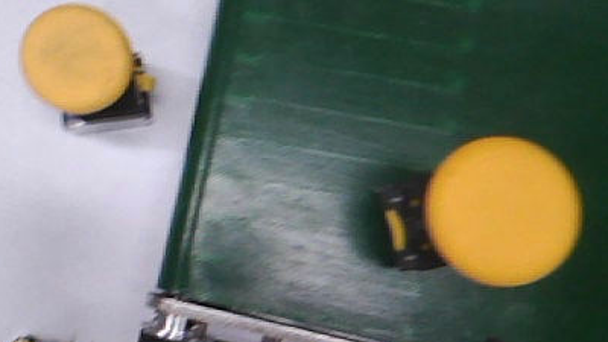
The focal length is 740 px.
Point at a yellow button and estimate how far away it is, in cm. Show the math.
Location: (502, 202)
Opposite edges: (424, 212), (581, 212)
Span in the image = 581 - 424 = 157 px
Real span ≈ 4.2 cm
Depth = focal length · real span / span in the image = 740 · 4.2 / 157 = 19.8 cm
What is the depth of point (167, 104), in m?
0.33
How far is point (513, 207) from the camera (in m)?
0.20
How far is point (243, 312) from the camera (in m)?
0.26
